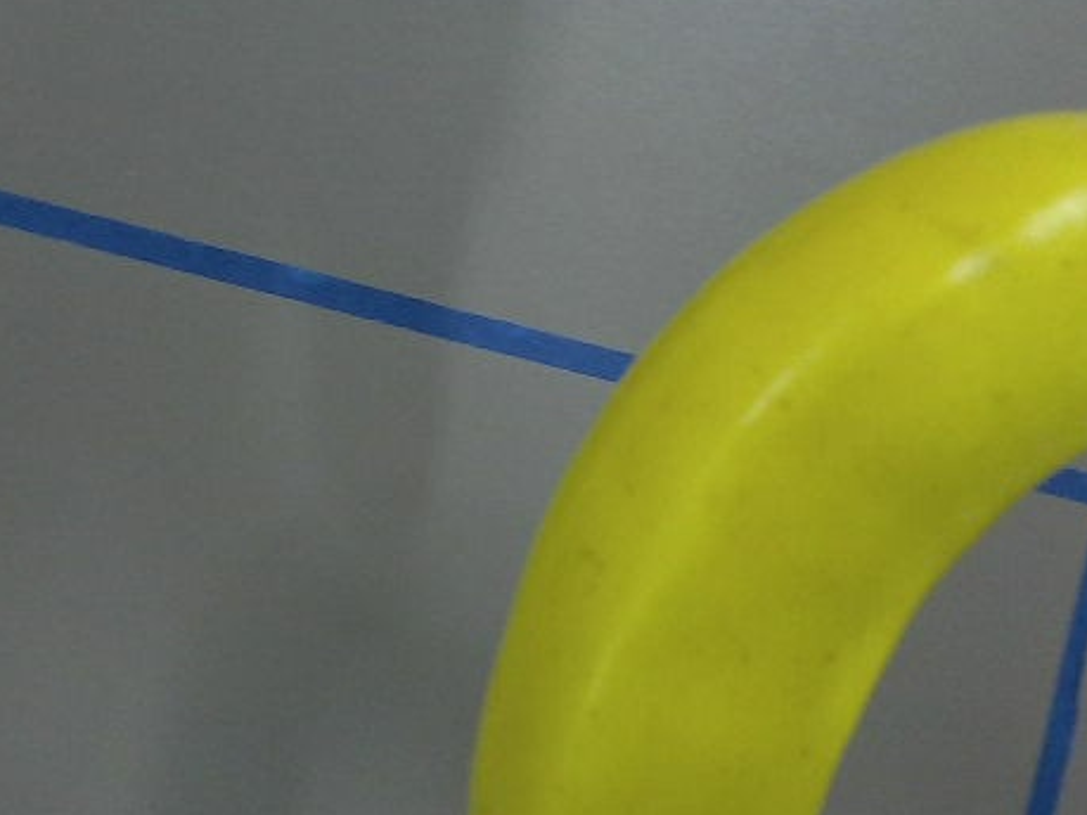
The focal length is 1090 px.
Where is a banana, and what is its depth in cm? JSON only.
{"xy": [1005, 292], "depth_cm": 10.5}
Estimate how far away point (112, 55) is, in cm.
33.2
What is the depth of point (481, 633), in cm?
34.3
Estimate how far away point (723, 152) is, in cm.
34.6
